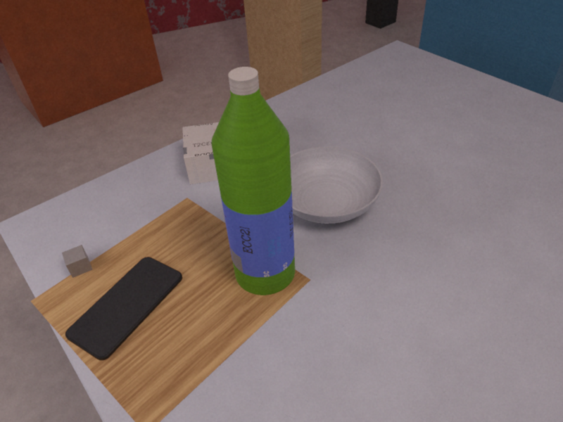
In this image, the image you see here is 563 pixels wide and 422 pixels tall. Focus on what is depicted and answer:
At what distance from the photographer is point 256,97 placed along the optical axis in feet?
1.59

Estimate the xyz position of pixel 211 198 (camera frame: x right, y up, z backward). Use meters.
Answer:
(-0.121, 0.021, -0.814)

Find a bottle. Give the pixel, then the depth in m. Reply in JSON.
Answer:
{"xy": [255, 187], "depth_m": 0.524}

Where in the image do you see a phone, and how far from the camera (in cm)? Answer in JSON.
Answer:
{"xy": [123, 308], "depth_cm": 64.4}

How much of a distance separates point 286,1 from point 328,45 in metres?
0.92

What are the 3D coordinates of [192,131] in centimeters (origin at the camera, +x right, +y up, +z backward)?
(-16.2, 14.6, -86.1)

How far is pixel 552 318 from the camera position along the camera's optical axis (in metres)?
0.61

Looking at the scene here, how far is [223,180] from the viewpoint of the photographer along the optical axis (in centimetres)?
53.5

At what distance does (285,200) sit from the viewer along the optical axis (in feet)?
1.84

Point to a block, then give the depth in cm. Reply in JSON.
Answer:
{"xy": [77, 261], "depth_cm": 68.4}

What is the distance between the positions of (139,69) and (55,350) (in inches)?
58.37

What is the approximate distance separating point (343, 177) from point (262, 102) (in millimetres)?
357

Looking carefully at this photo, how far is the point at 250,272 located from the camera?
2.061 ft

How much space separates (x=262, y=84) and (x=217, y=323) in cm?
171.7

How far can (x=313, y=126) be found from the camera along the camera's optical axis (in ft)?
3.15

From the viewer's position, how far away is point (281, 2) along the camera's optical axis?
5.918ft

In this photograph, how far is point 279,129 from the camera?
512 mm

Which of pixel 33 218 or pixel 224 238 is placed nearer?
pixel 224 238

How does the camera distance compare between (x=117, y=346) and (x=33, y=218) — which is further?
(x=33, y=218)
